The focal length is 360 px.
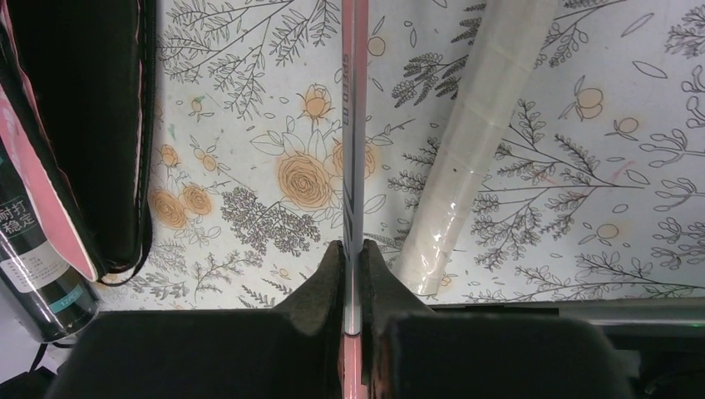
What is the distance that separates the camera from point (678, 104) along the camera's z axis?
0.144 meters

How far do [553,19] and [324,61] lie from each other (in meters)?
0.107

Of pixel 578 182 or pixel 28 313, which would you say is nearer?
pixel 578 182

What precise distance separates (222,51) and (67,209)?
146 millimetres

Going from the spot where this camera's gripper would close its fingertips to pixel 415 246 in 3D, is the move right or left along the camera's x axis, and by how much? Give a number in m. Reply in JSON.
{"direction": "right", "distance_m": 0.033}

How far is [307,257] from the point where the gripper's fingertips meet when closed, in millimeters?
128

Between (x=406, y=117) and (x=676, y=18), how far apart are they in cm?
11.1

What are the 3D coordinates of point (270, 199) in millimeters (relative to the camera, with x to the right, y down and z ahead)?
(-61, -3, 256)

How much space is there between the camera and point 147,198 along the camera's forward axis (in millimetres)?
309

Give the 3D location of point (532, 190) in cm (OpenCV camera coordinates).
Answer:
(9.0, -0.7, 18.3)

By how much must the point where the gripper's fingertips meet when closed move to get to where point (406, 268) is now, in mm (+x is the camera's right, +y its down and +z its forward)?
(29, 18, 56)

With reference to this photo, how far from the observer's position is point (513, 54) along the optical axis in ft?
0.448

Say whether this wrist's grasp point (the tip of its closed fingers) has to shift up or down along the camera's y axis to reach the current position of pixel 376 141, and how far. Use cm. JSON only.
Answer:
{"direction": "up", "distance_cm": 5.3}

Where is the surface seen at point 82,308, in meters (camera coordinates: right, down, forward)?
(-0.331, 0.127, 0.430)

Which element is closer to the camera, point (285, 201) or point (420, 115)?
point (420, 115)

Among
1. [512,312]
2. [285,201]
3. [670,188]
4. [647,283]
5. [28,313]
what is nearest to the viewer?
[670,188]

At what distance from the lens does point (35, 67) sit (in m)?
0.232

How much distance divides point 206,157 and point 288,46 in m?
0.108

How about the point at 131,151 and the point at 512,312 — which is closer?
the point at 512,312

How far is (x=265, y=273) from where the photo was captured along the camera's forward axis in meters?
0.300

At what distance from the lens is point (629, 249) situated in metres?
0.180

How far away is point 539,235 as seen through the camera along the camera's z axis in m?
0.194

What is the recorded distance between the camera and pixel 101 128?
9.78 inches

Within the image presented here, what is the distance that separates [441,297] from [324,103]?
14.6cm

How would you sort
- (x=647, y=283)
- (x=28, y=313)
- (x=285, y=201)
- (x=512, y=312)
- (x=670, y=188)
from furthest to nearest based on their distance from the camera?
(x=28, y=313)
(x=285, y=201)
(x=512, y=312)
(x=647, y=283)
(x=670, y=188)

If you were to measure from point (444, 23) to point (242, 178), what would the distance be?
16.6 cm

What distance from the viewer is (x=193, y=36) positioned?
212mm
